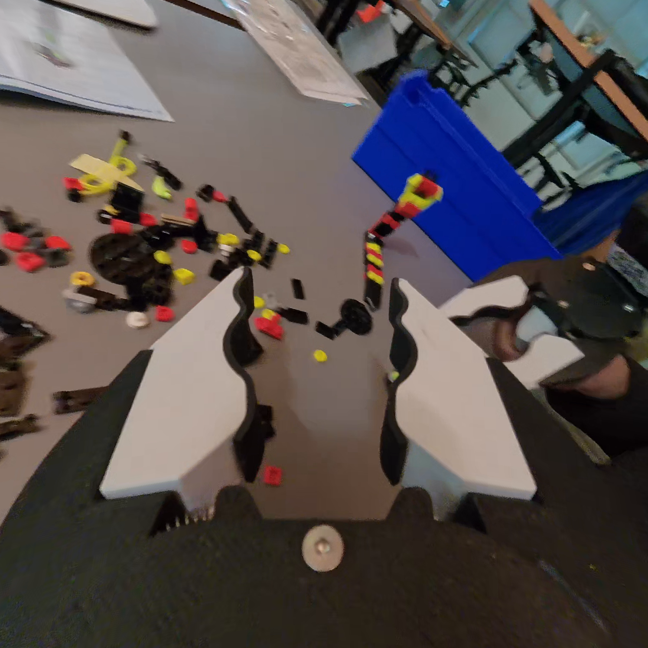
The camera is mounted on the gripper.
[request] How far is pixel column 273, row 355 from pixel column 44, row 579 (meters)? No need to be exact. Digits only.
[reply] 0.16
[request] How far is pixel column 2, row 357 from pixel column 632, row 488 (meters)? No need to be exact. Digits only.
[reply] 0.34
[request] Give the depth of pixel column 2, row 357 relative to the camera. Measure in meters. No need to be exact. Digits only.
[reply] 0.14
[request] I need the actual distance from pixel column 246, row 89 to pixel column 228, row 18, not the on-screen one. Measure in meters. No need to be exact. Digits only.
[reply] 0.15
